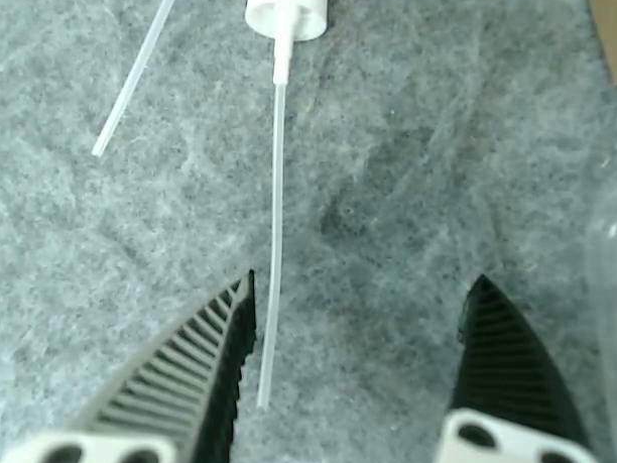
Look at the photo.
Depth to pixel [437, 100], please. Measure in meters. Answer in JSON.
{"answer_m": 0.127}
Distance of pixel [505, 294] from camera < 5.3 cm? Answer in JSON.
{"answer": false}
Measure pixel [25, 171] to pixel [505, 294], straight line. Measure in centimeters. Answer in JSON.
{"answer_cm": 14.9}
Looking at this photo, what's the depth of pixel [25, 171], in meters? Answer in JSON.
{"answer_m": 0.144}
